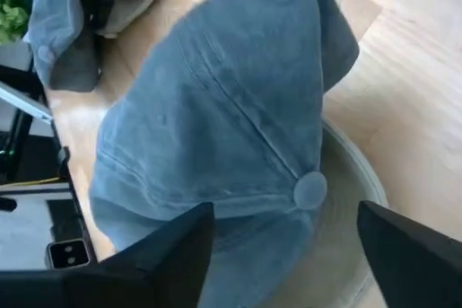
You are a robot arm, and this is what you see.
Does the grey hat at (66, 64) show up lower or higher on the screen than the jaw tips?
higher
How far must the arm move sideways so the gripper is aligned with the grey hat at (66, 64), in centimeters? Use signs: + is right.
-23.6
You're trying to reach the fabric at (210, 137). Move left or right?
left
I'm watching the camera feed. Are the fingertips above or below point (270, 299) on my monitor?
above
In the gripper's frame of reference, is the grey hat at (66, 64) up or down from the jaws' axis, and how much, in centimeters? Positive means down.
-4.6
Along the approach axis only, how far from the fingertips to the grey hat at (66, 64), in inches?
10.4
